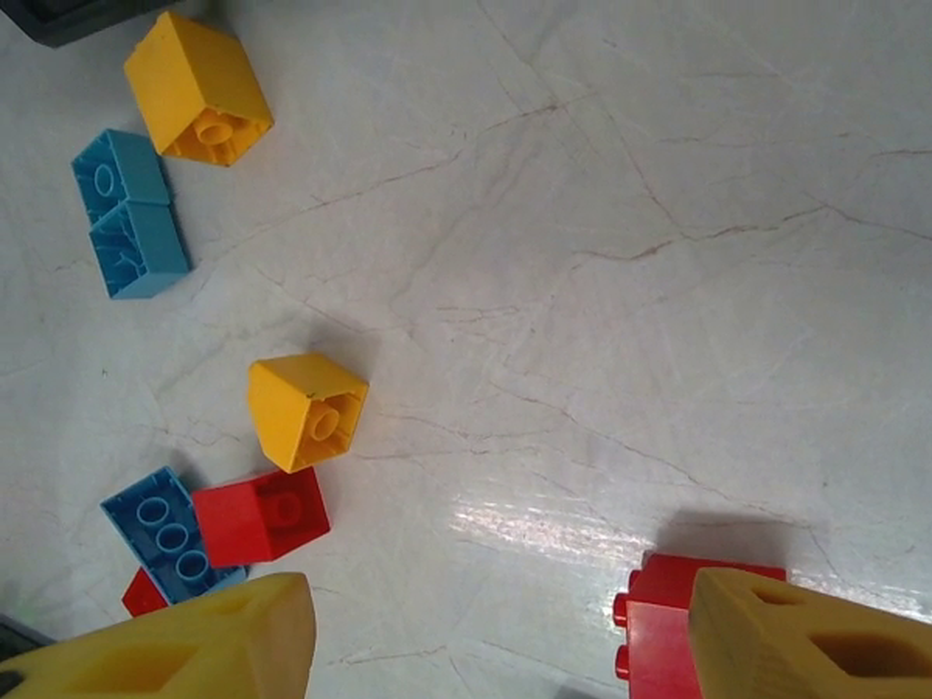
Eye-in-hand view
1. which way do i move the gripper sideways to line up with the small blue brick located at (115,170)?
left
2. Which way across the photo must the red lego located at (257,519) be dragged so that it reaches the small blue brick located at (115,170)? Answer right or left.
left
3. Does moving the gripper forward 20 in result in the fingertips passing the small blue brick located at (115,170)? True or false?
True
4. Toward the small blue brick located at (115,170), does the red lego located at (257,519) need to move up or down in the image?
up
